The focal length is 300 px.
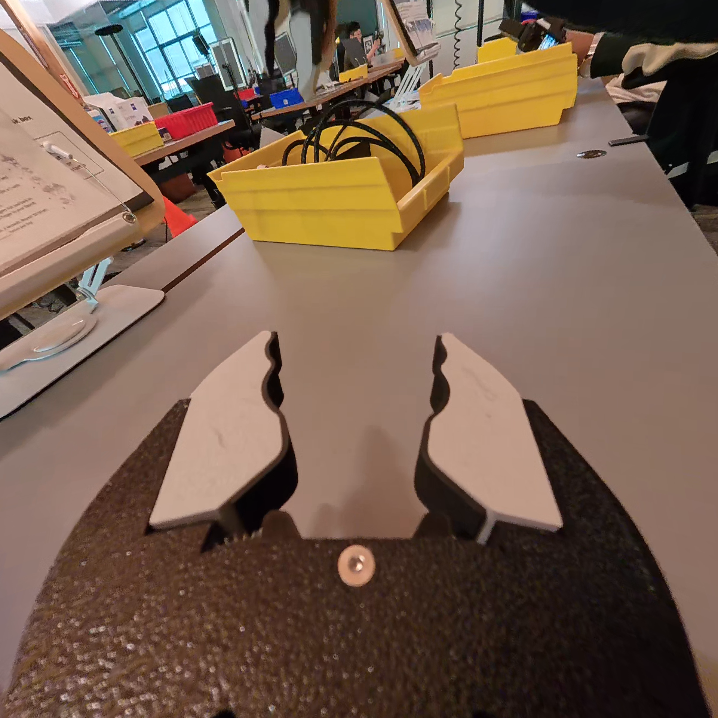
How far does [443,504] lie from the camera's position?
7.0 centimetres

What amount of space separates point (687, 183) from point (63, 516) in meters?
1.304

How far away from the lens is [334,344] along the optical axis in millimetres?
269

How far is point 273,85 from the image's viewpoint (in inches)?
148.96

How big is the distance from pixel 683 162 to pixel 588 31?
0.788m

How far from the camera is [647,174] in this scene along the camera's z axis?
36.1 cm

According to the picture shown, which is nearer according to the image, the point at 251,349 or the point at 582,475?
the point at 582,475

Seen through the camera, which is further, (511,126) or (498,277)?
(511,126)

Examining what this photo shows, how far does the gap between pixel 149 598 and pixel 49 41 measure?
8547 millimetres

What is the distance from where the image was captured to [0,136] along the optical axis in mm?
280

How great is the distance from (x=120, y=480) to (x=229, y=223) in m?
0.636

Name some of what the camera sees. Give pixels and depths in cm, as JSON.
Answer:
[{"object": "yellow bin", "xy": [330, 209], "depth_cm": 36.1}, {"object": "grey table", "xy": [524, 291], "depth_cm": 26.3}, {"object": "white document stand", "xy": [58, 217], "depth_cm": 29.1}]

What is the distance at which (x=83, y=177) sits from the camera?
31.8cm

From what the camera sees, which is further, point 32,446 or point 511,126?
point 511,126

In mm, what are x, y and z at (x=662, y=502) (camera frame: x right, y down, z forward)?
(141, 67, 140)

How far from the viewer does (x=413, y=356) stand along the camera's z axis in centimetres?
23.8

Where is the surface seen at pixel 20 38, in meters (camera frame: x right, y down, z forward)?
(-5.275, -4.995, 4.692)

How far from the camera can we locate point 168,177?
1671 mm
